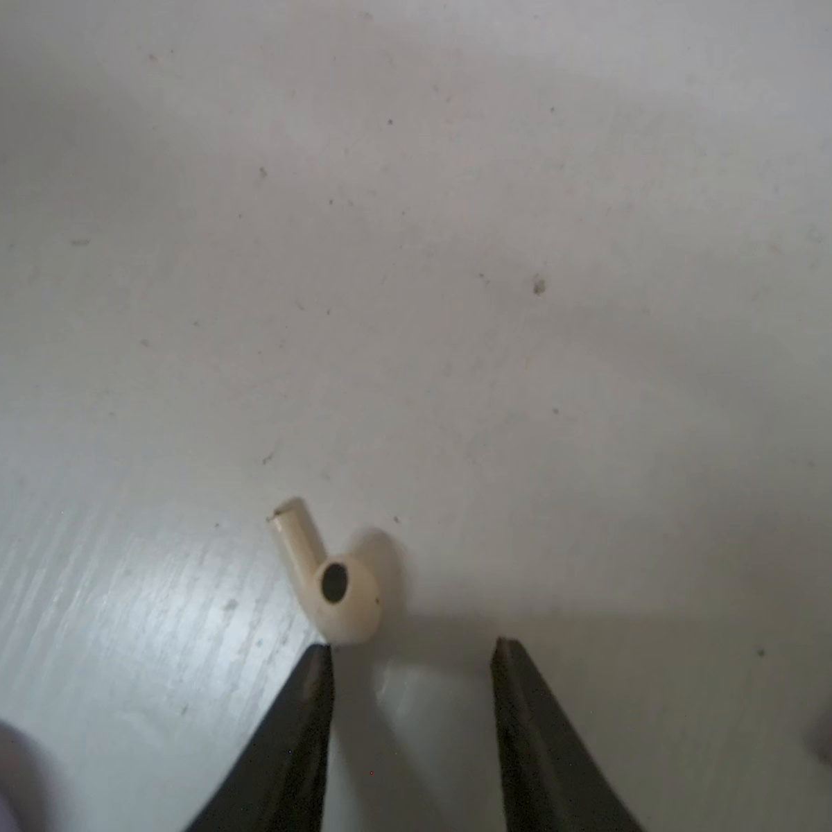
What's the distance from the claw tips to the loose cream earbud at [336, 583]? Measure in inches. 0.9 inches
